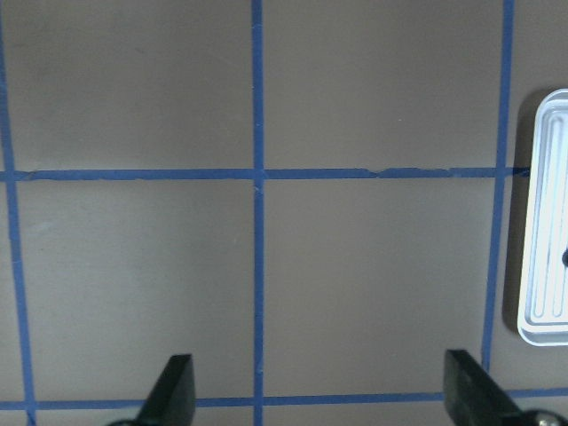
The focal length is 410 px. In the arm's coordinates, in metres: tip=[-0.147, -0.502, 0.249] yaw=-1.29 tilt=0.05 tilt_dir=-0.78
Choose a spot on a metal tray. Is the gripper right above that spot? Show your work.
Metal tray: at (543, 222)
Going straight down, the gripper lands at: (289, 251)
Offset right in the picture ≈ 0.260 m
Offset up in the picture ≈ 0.024 m
Picture right, in the arm's axes = (cos(yaw), sin(yaw)) = (cos(-1.29), sin(-1.29)) = (0.277, -0.961)
Picture up, in the arm's axes = (-sin(yaw), cos(yaw)) = (0.961, 0.277)
Move = offset right × picture right + offset up × picture up = 0.260 × (0.277, -0.961) + 0.024 × (0.961, 0.277) = (0.095, -0.243) m
Target = tip + move = (-0.147, -0.502) + (0.095, -0.243) = (-0.052, -0.745) m
Length of the move = √(0.095² + (-0.243)²) = 0.261 m
Lined up (within 0.02 m)? 0.261 ≥ 0.02, so no
